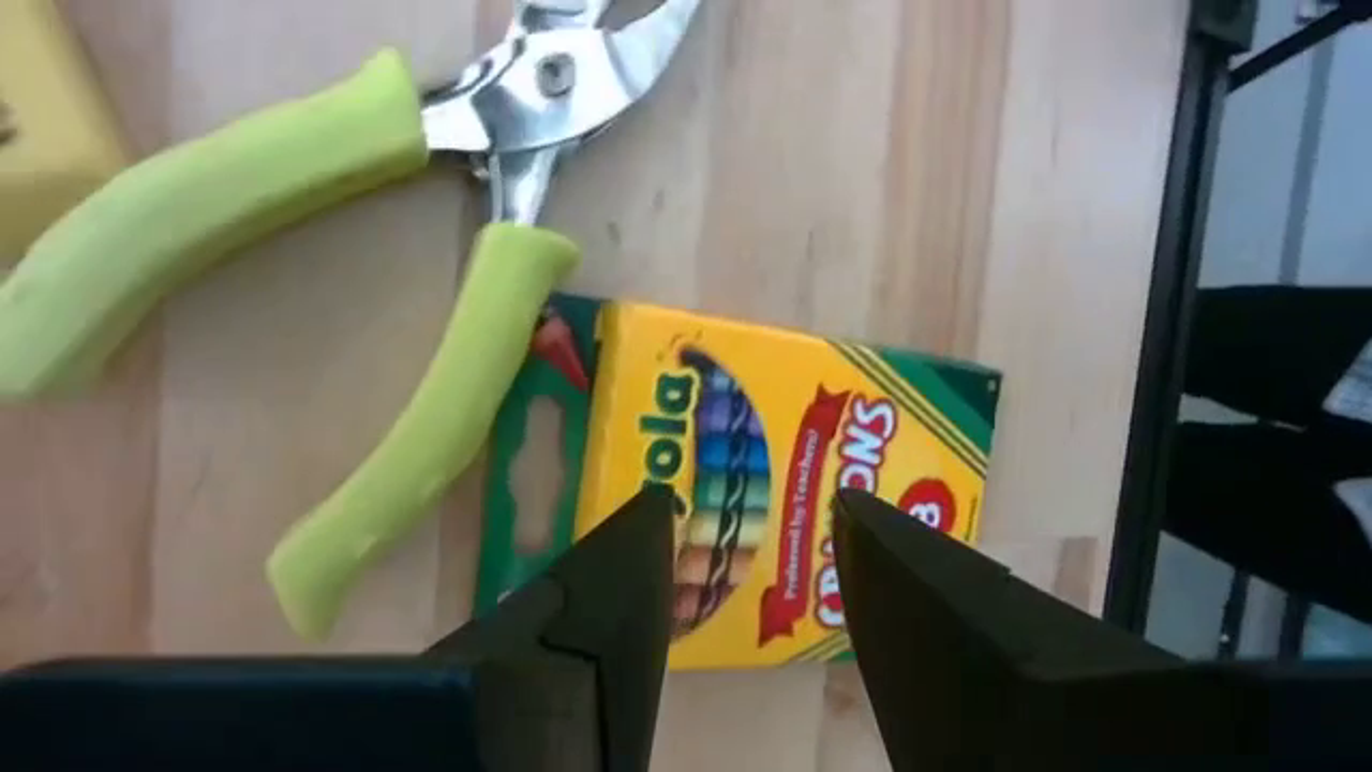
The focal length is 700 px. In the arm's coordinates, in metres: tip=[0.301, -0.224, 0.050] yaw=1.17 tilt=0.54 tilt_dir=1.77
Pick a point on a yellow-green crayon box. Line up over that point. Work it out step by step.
Yellow-green crayon box: pixel (764, 417)
Where the gripper would land: (706, 496)
Error right in the picture ≈ 0.012 m
Error up in the picture ≈ 0.014 m
Picture right, in the arm's axes = (cos(yaw), sin(yaw)) = (cos(1.17), sin(1.17)) = (0.390, 0.921)
Picture up, in the arm's axes = (-sin(yaw), cos(yaw)) = (-0.921, 0.390)
Move = error right · picture right + error up · picture up = 0.012 · (0.390, 0.921) + 0.014 · (-0.921, 0.390) = (-0.008, 0.017) m
Goal = tip + move = (0.301, -0.224) + (-0.008, 0.017) = (0.293, -0.207) m
Distance to move = √((-0.008)² + 0.017²) = 0.019 m
Already lined up (within 0.02 m)? 0.019 < 0.02, so yes
